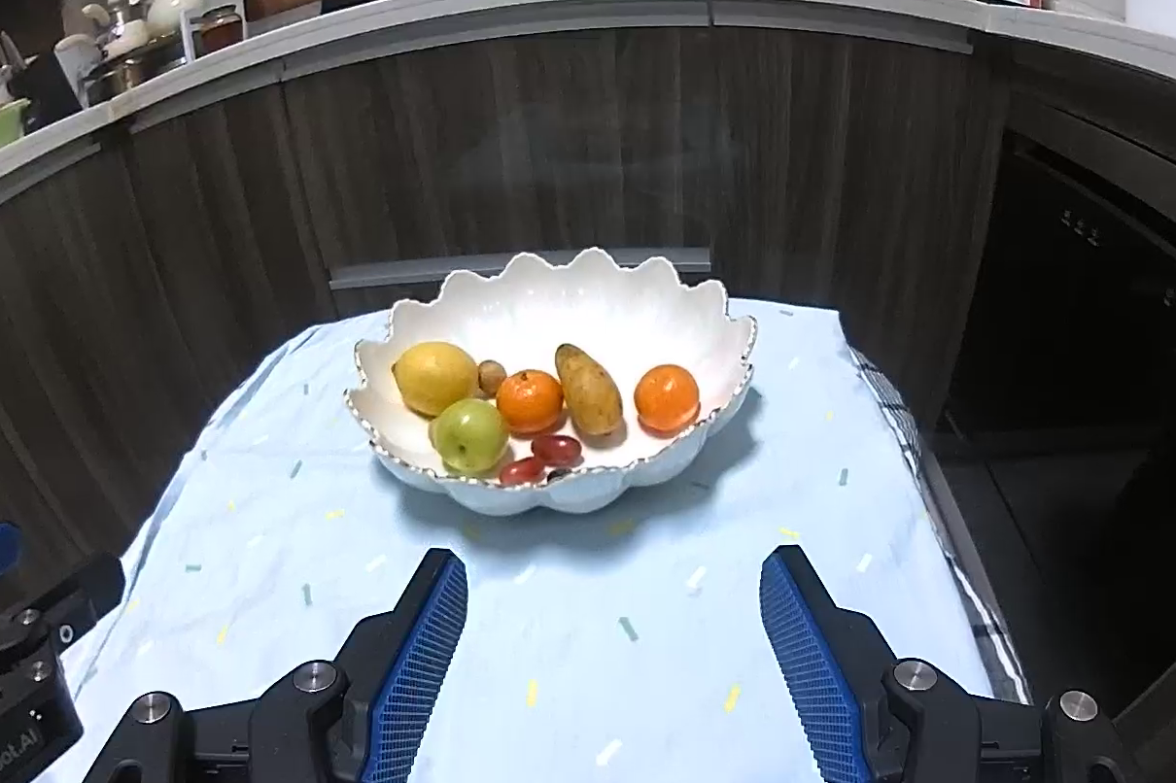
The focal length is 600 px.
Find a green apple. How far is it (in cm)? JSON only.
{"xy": [470, 436], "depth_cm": 36.5}
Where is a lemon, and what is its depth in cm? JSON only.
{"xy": [434, 378], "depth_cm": 40.4}
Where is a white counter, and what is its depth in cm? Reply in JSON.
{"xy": [605, 4], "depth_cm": 60.0}
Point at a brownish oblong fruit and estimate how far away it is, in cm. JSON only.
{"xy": [590, 390], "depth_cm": 38.4}
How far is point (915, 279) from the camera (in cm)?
78.6
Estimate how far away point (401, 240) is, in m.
0.805
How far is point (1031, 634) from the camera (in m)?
0.578
